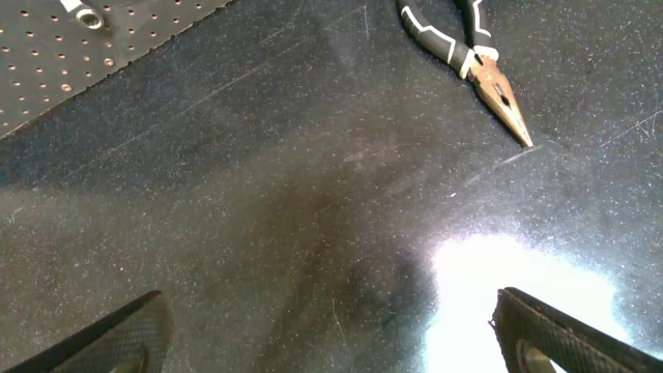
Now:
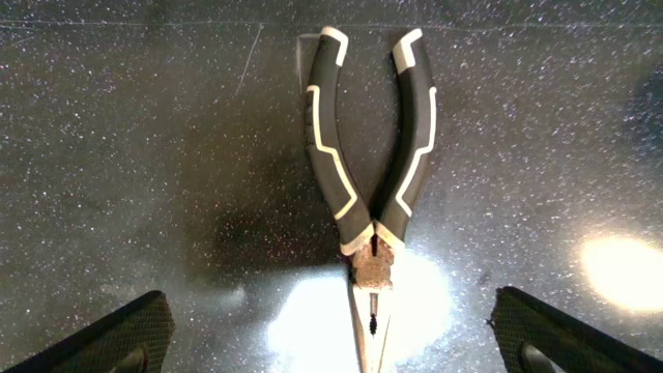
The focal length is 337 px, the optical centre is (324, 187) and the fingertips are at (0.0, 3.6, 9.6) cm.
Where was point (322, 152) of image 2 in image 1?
[424, 31]
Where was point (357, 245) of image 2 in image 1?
[468, 64]
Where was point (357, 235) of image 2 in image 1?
[465, 59]
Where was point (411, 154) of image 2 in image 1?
[472, 7]
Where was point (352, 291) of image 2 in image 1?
[480, 90]
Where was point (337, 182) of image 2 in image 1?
[439, 39]
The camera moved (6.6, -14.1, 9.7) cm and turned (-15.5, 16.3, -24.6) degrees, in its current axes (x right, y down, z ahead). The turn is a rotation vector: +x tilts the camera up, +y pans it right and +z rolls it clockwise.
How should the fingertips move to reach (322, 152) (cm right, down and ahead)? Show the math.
In image 1: (424, 31)
Lens distortion: small
With the camera's turn undone = (424, 31) rotated by (15.5, -16.3, 24.6) degrees = (415, -34)
Shift in y = -34 - 152 = -186 px
Pixels from centre = -34 - 187 = -221 px
Depth = (focal length * move down - pixels from centre * move ahead) / shift = (337 * (-14.1) - (-221) * 9.7) / (-186) = (-4751.7 - (-2143.7)) / (-186) = -2608 / (-186) = 14.0 cm
Right of the camera = (x - centre x) * depth / focal length = (322 - 324) * 14.0 / 337 = -0.1 cm
Down from the camera = (y - centre y) * depth / focal length = (152 - 187) * 14.0 / 337 = -1.5 cm
Offset = (right, down, depth) - fingertips = (-0.1, -1.5, 14.0) - (0.0, 3.6, 9.6) = (-0.1, -5.1, 4.4) cm
Between the fingers? no
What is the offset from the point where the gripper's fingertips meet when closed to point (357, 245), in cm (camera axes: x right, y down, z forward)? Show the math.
In image 1: (468, 64)
Lens distortion: small
With the camera's turn undone = (468, 64) rotated by (15.5, -16.3, 24.6) degrees = (433, 25)
Shift in y = 25 - 245 = -220 px
Pixels from centre = 25 - 187 = -162 px
Depth = (focal length * move down - pixels from centre * move ahead) / shift = (337 * (-14.1) - (-162) * 9.7) / (-220) = (-4751.7 - (-1571.4)) / (-220) = -3180.3 / (-220) = 14.5 cm
Right of the camera = (x - centre x) * depth / focal length = (357 - 324) * 14.5 / 337 = 1.4 cm
Down from the camera = (y - centre y) * depth / focal length = (245 - 187) * 14.5 / 337 = 2.5 cm
Offset = (right, down, depth) - fingertips = (1.4, 2.5, 14.5) - (0.0, 3.6, 9.6) = (1.4, -1.1, 4.9) cm
Between the fingers? no
